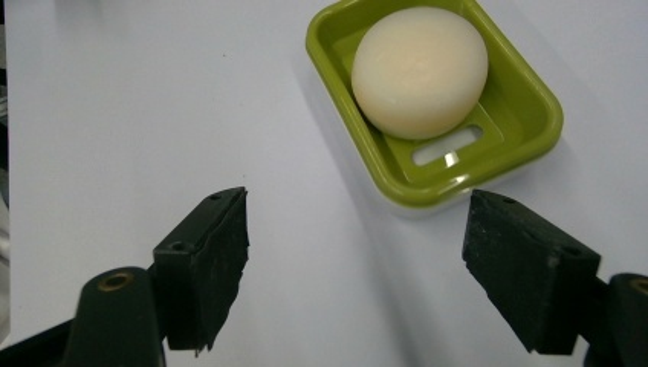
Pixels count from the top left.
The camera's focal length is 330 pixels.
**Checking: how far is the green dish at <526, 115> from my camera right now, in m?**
It's about 0.167 m away.

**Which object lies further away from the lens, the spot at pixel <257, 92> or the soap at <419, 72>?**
That would be the spot at pixel <257, 92>.

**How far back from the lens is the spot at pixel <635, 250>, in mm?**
Roughly 162 mm.

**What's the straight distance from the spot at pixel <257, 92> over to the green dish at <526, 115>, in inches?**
~6.4 in

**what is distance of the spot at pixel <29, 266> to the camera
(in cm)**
21.0 cm or so.

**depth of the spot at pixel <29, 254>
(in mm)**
Roughly 213 mm.

